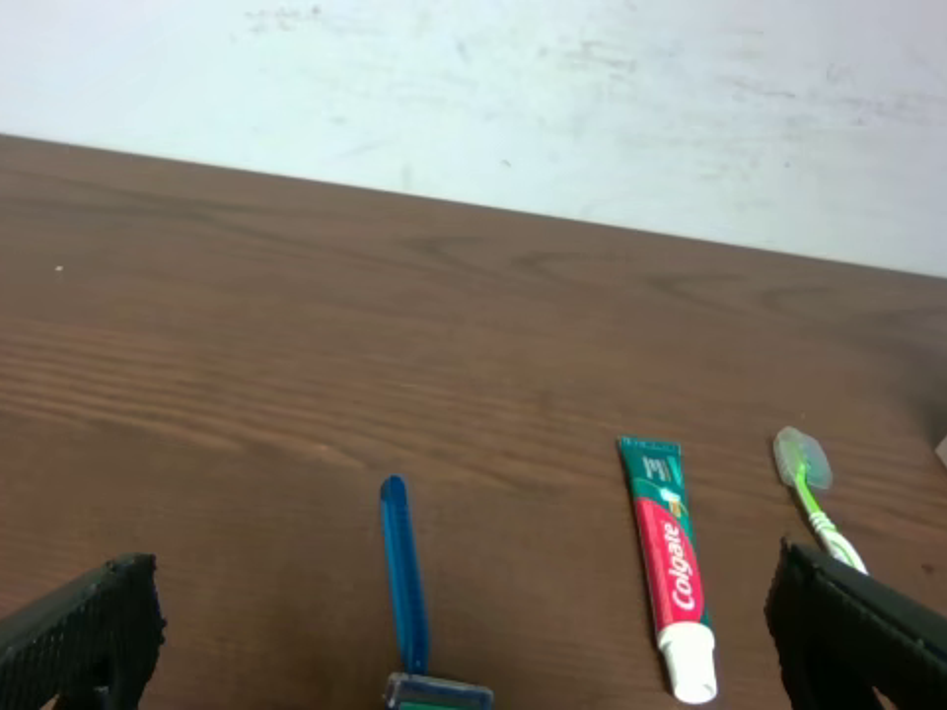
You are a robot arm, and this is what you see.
How far away from the fingertips is the green toothbrush @ 805,470? I need it in metres. Digits only.
Answer:
0.318
Operator question: is the toothpaste tube @ 652,456 on the right of the gripper?
Answer:
yes
Along the gripper's axis, how far is the toothpaste tube @ 652,456 ahead of the jaws? I need it in metres. Digits only.
Answer:
0.212
